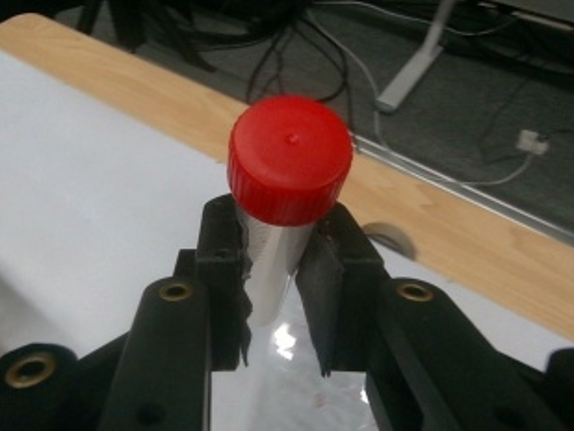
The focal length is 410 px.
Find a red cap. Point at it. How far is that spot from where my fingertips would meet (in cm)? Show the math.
Where the fingertips would meet: at (263, 231), depth: about 11.2 cm
Red cap: at (290, 147), depth: about 5.5 cm
Ahead = object depth - fingertip depth = 5.5 - 11.2 = -5.7 cm
Right of the fingertips: about -0.1 cm
Down from the fingertips: about -1.5 cm
Distance = sqrt(ahead^2 + right^2 + down^2) = sqrt((-5.7)^2 + (-0.1)^2 + (-1.5)^2) = 5.9 cm
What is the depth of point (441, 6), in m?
1.317
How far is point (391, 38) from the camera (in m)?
1.574
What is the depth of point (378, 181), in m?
0.364
